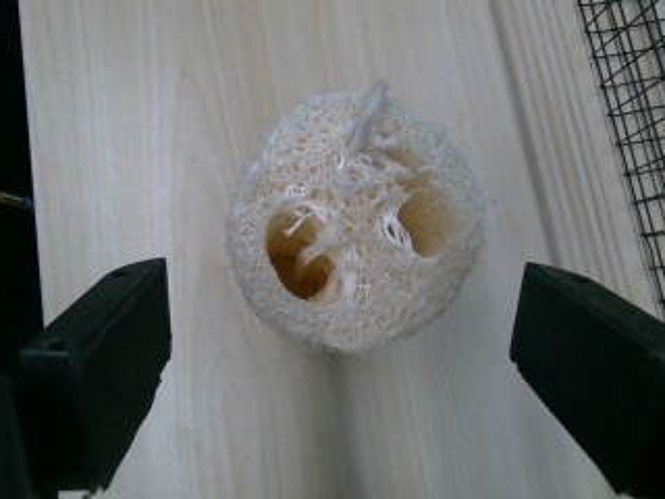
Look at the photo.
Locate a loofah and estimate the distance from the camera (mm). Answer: (356, 244), 108 mm
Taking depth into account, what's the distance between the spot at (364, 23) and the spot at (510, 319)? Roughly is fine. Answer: 141 mm.
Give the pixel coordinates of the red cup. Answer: I can't find the red cup in this picture.
